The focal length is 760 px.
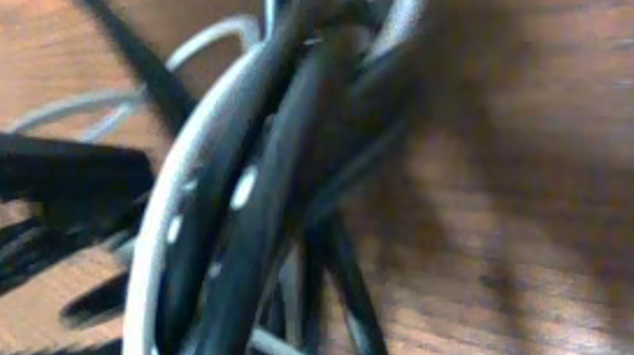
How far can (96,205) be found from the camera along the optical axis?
0.151 meters

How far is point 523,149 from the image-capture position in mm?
125

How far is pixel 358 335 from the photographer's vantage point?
0.477ft

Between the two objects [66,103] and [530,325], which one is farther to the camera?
[66,103]

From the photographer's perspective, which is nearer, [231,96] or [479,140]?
[231,96]

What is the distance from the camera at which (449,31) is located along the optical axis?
0.136m

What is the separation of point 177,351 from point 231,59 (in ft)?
0.349

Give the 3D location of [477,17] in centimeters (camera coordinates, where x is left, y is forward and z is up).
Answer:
(-2.5, 13.3, 2.6)

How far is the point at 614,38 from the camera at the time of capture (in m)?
0.116

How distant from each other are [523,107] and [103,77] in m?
0.149

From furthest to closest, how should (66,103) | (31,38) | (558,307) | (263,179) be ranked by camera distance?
(31,38), (66,103), (558,307), (263,179)

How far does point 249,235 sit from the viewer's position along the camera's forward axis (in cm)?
9.3

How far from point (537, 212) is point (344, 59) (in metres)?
0.038

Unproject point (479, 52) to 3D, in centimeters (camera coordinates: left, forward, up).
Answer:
(-2.5, 13.2, 2.0)

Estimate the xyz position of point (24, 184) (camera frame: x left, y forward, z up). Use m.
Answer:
(0.057, 0.140, -0.001)

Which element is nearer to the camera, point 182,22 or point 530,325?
point 530,325

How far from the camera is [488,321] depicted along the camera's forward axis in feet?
0.423

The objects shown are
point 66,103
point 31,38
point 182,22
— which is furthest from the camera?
point 31,38

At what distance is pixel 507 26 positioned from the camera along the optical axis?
0.420 feet

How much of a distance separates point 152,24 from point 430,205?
11.0 centimetres

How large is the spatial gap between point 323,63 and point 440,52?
3.6 cm

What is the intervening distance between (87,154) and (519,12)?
0.079m

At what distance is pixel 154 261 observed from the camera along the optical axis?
9.2 centimetres
